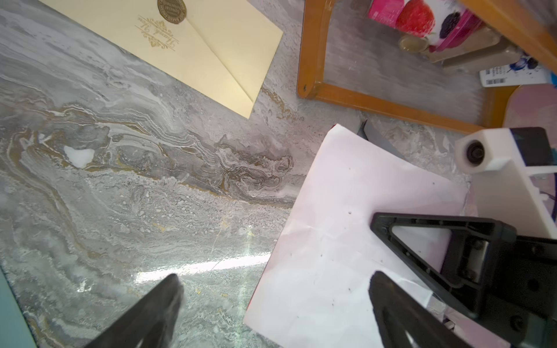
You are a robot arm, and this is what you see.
Is 'go right' good advice for getting the gripper to the round gold seal, judging by the camera view?
Answer:
no
To set a sponge in the same half of the image as the round gold seal, should the robot put it in the left or right half?
Answer:
left
